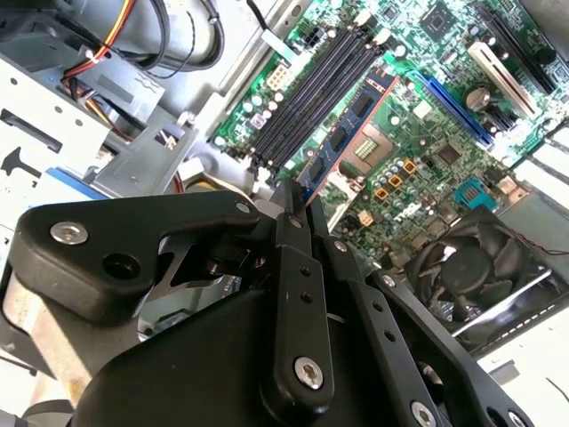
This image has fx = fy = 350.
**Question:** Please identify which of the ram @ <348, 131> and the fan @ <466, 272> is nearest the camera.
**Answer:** the ram

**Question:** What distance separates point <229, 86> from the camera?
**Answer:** 31.1 centimeters

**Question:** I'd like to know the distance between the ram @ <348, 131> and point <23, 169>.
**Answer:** 16.7 centimeters

